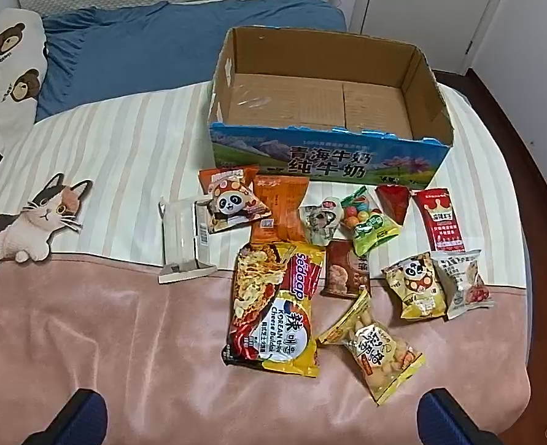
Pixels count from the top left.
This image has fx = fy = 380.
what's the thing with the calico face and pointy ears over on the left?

a cat-shaped cushion or plush

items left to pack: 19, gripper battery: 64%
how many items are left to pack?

19 items

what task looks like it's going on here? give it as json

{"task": "packing snacks into the cardboard box"}

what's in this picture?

a bunch of packaged snacks spread out on a bed in front of an open, empty cardboard box, with dark gripper tips at the bottom corners.

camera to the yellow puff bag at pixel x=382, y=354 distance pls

451 mm

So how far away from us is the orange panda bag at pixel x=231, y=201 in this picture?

527 mm

